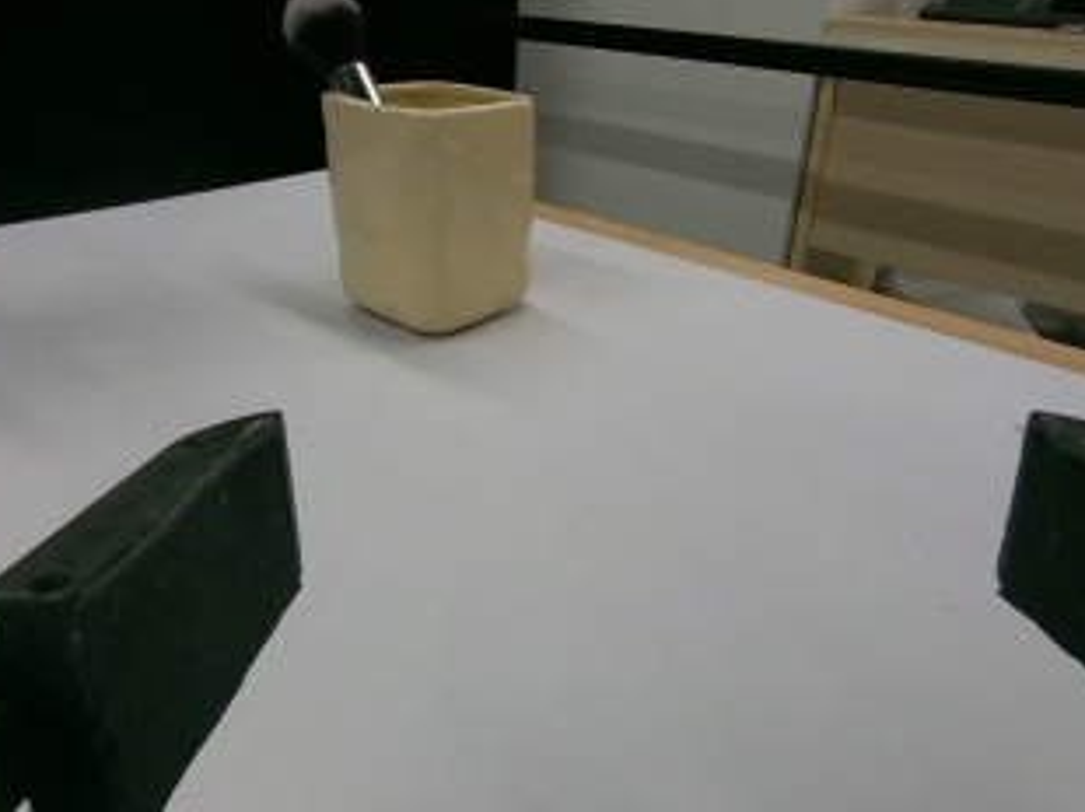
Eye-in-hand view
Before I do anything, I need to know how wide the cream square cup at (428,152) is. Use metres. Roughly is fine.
0.10 metres.
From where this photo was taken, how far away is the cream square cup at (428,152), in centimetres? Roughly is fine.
34 centimetres.
